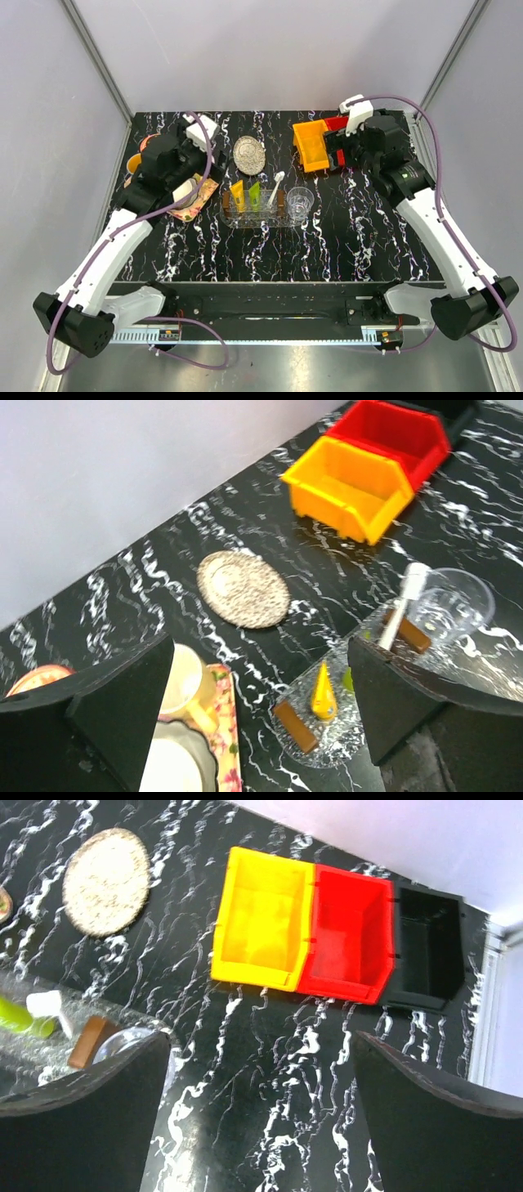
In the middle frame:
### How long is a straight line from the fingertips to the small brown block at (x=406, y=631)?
About 27.8cm

